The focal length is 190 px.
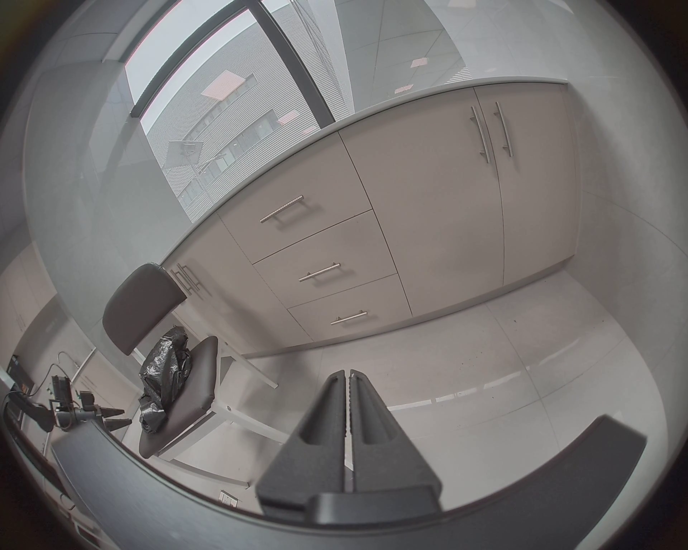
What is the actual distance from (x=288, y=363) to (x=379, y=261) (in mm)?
758

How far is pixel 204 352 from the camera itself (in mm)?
500

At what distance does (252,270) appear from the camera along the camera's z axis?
0.624 m

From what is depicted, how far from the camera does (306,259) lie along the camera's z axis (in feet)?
1.900

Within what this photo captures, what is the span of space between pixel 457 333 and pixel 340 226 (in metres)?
0.619

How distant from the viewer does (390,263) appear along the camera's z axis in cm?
55.9

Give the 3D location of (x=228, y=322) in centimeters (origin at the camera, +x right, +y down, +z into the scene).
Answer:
(-57.3, 23.1, 82.1)

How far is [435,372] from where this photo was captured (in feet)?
1.900

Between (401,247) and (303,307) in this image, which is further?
(303,307)

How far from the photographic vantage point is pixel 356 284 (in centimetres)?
61.7

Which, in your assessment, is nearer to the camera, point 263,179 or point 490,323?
point 263,179

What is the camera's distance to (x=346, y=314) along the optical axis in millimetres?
704

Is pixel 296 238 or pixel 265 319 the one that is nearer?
pixel 296 238

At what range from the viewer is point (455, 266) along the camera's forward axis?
0.541m

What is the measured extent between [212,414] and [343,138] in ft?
2.399

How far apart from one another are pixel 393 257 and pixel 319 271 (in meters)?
0.235

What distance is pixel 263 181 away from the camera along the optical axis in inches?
17.75

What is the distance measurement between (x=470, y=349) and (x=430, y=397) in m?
0.233

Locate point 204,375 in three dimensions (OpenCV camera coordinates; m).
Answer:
(-0.376, 0.267, 0.391)

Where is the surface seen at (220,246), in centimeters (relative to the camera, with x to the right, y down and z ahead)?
(-43.7, -10.6, 58.1)

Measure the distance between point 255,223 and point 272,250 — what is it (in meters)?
0.102
